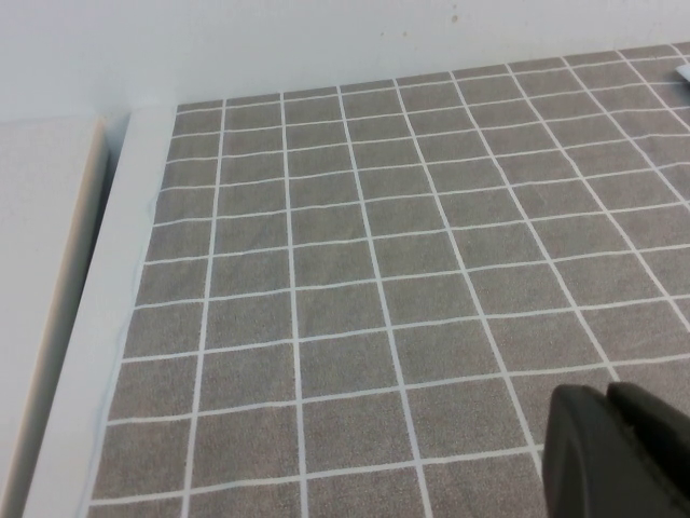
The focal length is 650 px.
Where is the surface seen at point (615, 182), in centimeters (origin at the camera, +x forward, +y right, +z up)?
(43.0, 18.0, 5.6)

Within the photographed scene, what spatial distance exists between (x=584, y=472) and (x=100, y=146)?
524 millimetres

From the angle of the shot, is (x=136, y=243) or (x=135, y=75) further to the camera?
(x=135, y=75)

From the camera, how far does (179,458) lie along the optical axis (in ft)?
0.96

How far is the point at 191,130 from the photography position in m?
0.53

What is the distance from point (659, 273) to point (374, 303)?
15.8 cm

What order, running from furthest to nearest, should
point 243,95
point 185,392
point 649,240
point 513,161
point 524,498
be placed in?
point 243,95
point 513,161
point 649,240
point 185,392
point 524,498

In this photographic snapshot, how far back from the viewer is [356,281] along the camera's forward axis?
1.227 ft

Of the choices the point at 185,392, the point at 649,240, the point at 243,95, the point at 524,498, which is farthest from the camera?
the point at 243,95

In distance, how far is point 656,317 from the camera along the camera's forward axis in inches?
13.25

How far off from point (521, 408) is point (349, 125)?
29.0 cm

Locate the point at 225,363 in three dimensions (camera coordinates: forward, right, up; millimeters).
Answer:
(333, -59, -49)

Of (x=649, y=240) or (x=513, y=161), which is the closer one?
(x=649, y=240)

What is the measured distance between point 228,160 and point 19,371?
215 mm

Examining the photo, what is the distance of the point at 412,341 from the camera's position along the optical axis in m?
0.33

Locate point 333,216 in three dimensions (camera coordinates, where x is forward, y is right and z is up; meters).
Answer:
(0.423, -0.005, 0.033)

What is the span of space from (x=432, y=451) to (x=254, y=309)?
130 mm

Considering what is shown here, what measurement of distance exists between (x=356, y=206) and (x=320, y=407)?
164 millimetres

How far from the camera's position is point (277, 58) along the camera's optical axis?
1.791ft

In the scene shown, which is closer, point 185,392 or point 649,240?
point 185,392

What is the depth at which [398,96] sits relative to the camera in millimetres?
547

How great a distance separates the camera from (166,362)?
13.24 inches

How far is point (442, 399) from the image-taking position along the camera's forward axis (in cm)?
30.5
